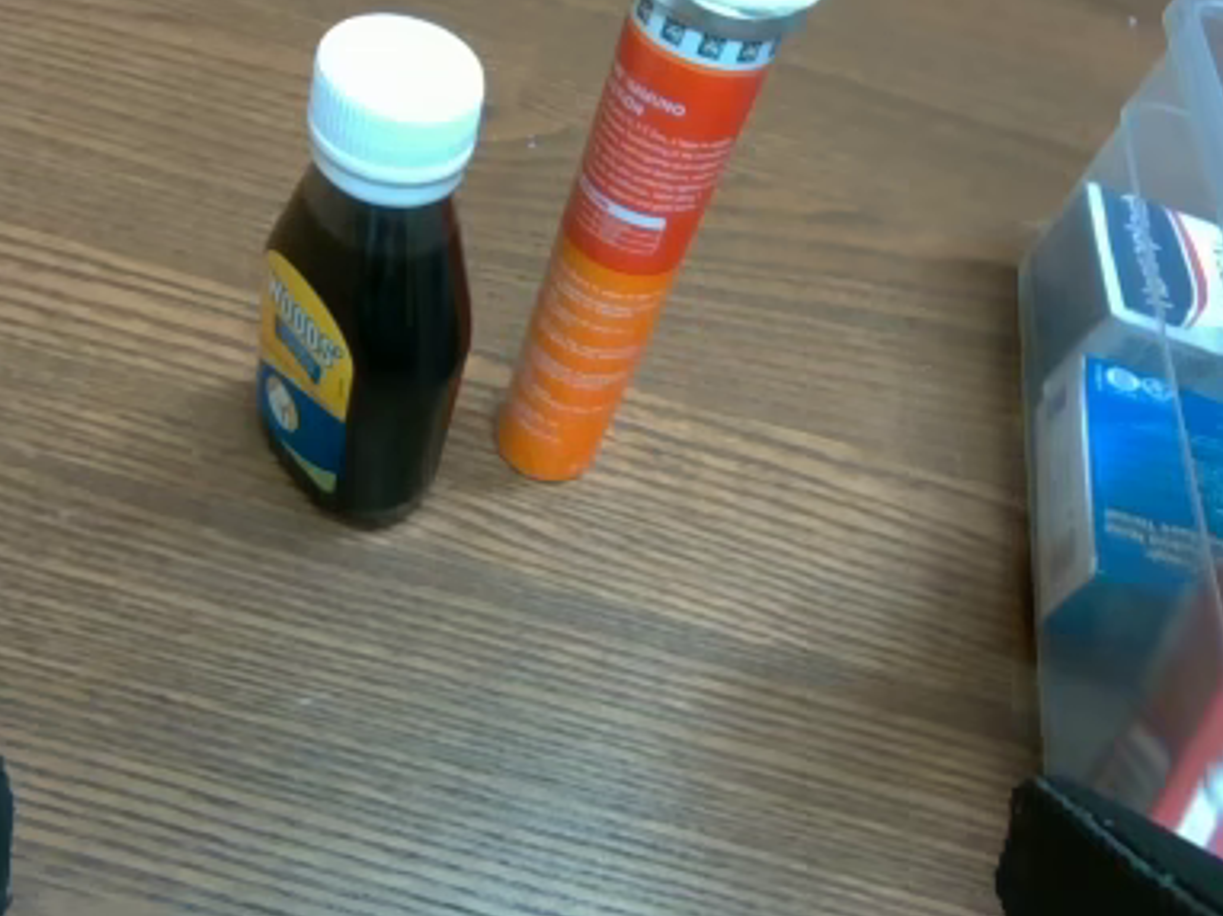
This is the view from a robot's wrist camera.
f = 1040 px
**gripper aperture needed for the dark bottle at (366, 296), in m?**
0.040 metres

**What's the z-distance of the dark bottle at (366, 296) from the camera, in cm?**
19.9 centimetres

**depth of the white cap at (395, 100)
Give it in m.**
0.172 metres

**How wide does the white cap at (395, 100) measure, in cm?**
2.8 centimetres

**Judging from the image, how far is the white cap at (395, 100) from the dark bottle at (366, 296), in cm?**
4.0 centimetres

